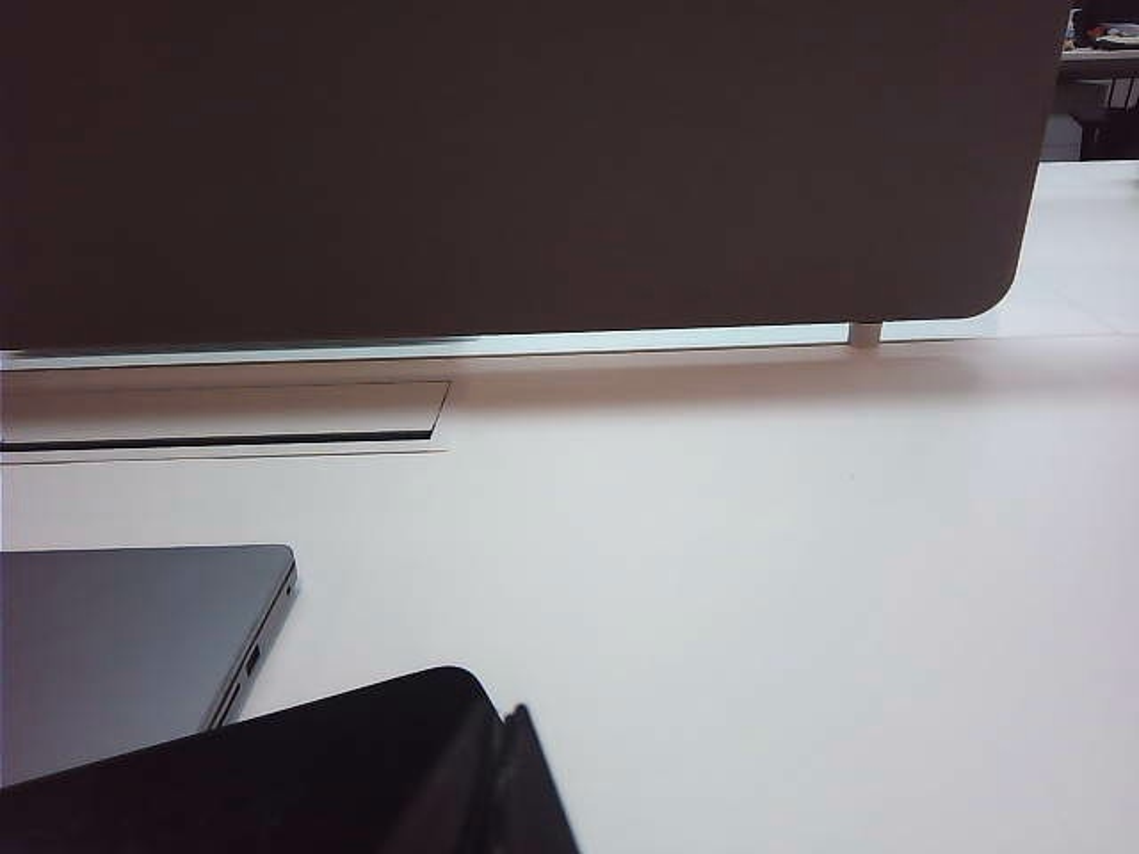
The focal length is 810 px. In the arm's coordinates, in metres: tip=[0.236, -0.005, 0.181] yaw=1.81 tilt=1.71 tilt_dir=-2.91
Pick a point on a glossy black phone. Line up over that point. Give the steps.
Glossy black phone: pixel (269, 767)
Going straight down, the gripper lands: below the picture
Gap right in the picture ≈ -0.104 m
Gap up in the picture ≈ 0.134 m
Picture right, in the arm's axes = (cos(yaw), sin(yaw)) = (cos(1.81), sin(1.81)) = (-0.237, 0.972)
Picture up, in the arm's axes = (-sin(yaw), cos(yaw)) = (-0.972, -0.237)
Move = gap right * picture right + gap up * picture up = -0.104 * (-0.237, 0.972) + 0.134 * (-0.972, -0.237) = (-0.106, -0.133) m
Goal = tip + move = (0.236, -0.005) + (-0.106, -0.133) = (0.130, -0.138) m
Length of the move = sqrt((-0.106)^2 + (-0.133)^2) = 0.170 m
Lined up before the move (within 0.02 m)? 0.170 >= 0.02, so no
